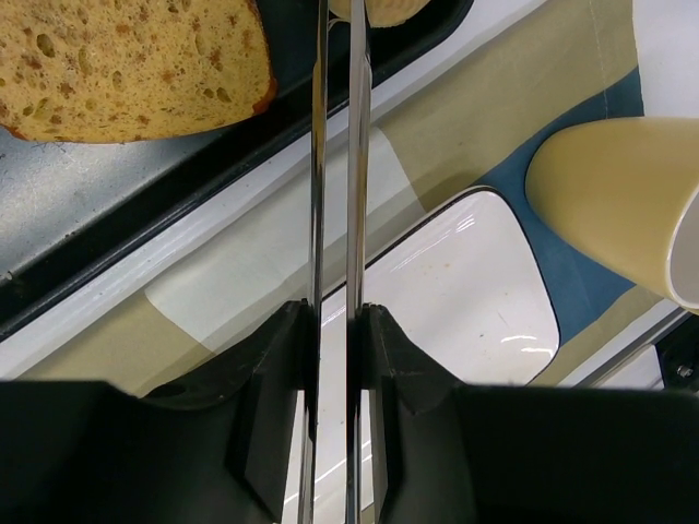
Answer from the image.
Prompt: How far away from the viewer does pixel (x=651, y=200) sit? Measure in inches. Answer in a sentence.
Response: The camera sees pixel (x=651, y=200) at a depth of 7.0 in.

Prompt: Where along the depth axis is pixel (x=248, y=368), counting from the camera? Measure in inches. Answer in a sentence.
Response: From where the picture was taken, pixel (x=248, y=368) is about 3.5 in away.

Prompt: Can you tell how far pixel (x=329, y=155) is from the camera? Measure in inches. Answer in a sentence.
Response: Seen from the camera, pixel (x=329, y=155) lies at a depth of 8.1 in.

Prompt: How far away from the viewer does pixel (x=680, y=42) sit? Measure in inches. Answer in a sentence.
Response: Along the camera's viewing axis, pixel (x=680, y=42) is 10.0 in out.

